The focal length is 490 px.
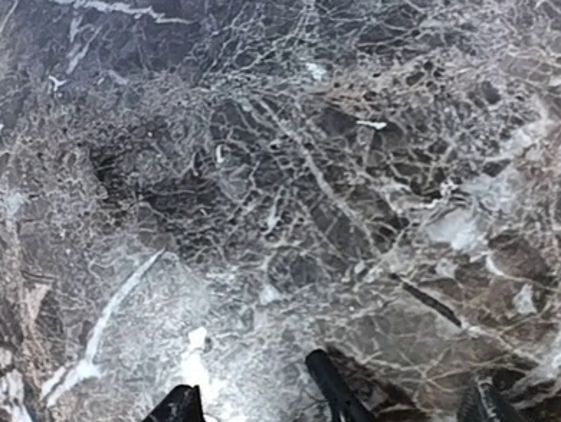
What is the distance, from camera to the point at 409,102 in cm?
13.2

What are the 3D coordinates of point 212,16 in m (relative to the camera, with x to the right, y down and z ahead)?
(-0.028, -0.076, 0.184)

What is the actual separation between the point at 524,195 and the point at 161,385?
11.1cm

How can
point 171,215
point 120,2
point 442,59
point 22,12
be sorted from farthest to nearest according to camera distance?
1. point 22,12
2. point 120,2
3. point 171,215
4. point 442,59

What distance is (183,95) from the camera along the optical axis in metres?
0.174

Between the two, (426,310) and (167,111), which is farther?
(167,111)

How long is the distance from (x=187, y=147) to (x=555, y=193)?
11.4 cm

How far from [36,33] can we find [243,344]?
0.229 m

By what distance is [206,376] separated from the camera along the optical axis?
131mm

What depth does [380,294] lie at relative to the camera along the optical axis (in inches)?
4.63

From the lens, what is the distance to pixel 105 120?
0.190 m

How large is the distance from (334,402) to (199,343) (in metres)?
0.043

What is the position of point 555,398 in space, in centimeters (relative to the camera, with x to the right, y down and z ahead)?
(5.9, 4.2, 9.1)

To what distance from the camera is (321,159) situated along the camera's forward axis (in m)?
0.139

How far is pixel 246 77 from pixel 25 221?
0.373ft

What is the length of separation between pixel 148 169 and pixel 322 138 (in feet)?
0.213

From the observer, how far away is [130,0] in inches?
8.58

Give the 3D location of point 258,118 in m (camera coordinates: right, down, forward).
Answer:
(-0.007, -0.029, 0.154)

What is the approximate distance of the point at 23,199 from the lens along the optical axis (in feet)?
0.651

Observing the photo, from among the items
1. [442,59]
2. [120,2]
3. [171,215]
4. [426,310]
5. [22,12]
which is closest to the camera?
[426,310]

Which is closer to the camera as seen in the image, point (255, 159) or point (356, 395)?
point (356, 395)

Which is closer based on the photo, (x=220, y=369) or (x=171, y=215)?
(x=220, y=369)

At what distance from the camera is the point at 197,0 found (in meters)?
0.193
